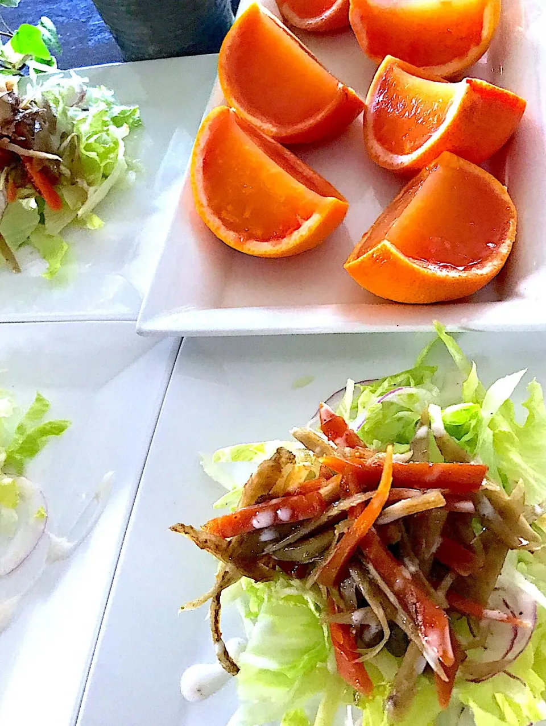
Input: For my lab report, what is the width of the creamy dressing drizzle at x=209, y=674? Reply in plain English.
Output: About 1.1cm across.
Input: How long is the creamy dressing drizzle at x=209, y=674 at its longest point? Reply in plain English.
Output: around 2.8cm
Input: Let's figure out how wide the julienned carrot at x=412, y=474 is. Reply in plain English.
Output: That'd be about 0.8cm.
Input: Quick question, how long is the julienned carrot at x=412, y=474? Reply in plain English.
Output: It measures roughly 5.0cm.
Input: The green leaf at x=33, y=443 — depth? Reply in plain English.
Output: Depth: 42.4cm.
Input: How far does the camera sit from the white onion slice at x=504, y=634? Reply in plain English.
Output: It's 31.3cm away.
